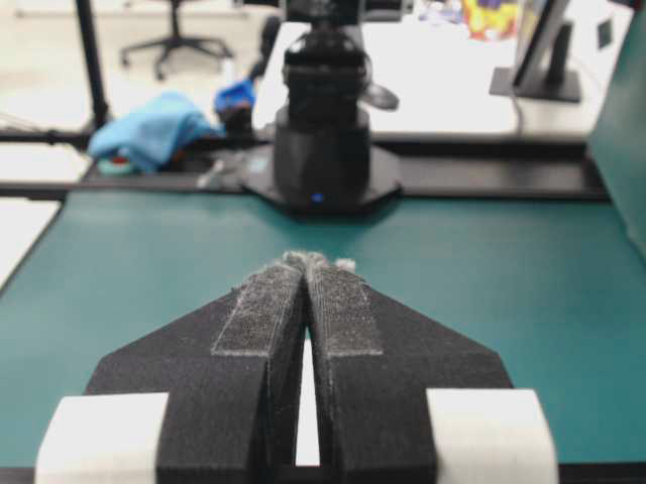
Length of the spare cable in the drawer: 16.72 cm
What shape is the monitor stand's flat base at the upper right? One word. Rectangular
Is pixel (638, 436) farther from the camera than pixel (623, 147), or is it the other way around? pixel (623, 147)
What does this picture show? A dark gripper with white patches on its jaws reaches over a green tabletop, with a black robot base, blue cloth and an office chair behind it.
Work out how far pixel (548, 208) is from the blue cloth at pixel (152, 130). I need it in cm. 49.9cm
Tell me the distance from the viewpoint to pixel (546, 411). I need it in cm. 50.5cm
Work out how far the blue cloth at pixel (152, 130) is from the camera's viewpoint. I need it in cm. 82.7cm
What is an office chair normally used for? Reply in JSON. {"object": "office chair", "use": "sitting at a desk"}
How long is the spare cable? 16.72 cm long
